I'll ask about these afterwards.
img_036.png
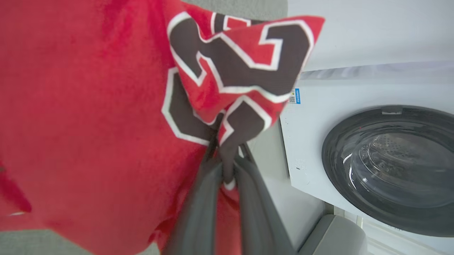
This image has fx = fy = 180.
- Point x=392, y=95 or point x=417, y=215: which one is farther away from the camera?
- point x=417, y=215
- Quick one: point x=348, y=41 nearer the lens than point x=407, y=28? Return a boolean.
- false
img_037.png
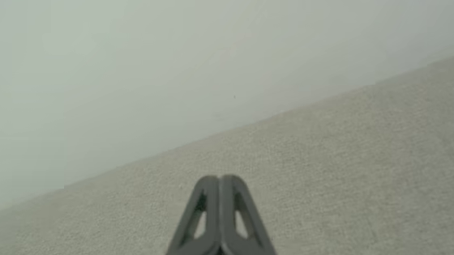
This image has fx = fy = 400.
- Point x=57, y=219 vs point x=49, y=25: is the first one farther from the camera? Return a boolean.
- false
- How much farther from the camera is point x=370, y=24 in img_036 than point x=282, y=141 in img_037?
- 7.7 cm
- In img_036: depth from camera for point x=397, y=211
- 58.5 cm
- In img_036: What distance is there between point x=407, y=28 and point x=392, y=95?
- 18.3 cm
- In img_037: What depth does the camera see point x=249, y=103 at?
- 67.2 cm
